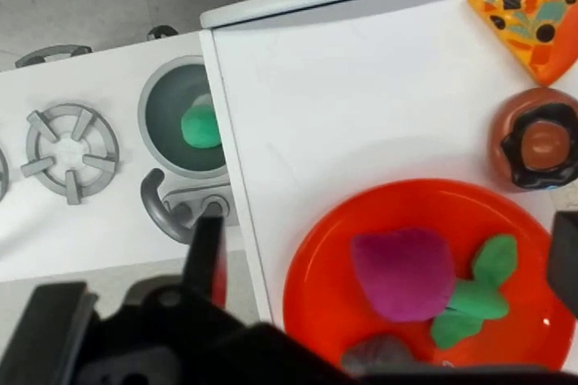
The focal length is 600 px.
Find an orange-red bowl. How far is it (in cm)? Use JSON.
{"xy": [316, 238], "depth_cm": 38.7}
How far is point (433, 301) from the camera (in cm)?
36.2
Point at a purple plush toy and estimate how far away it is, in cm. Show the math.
Pixel: (405, 273)
Edge pixels: (359, 282), (454, 268)
Span in the image = sqrt((454 - 359)**2 + (282 - 268)**2) = 96 px
True span ~ 5.9 cm
Distance from the camera = focal length * true span / span in the image = 600 * 5.9 / 96 = 36.9 cm
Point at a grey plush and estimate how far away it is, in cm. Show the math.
Pixel: (380, 353)
Edge pixels: (342, 357), (410, 350)
Span in the image = sqrt((410 - 342)**2 + (357 - 350)**2) = 68 px
True span ~ 4.7 cm
Distance from the camera = focal length * true span / span in the image = 600 * 4.7 / 68 = 41.5 cm
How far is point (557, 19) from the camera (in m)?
0.33
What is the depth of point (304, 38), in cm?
37.4
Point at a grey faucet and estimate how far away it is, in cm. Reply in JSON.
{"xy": [161, 209], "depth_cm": 65.9}
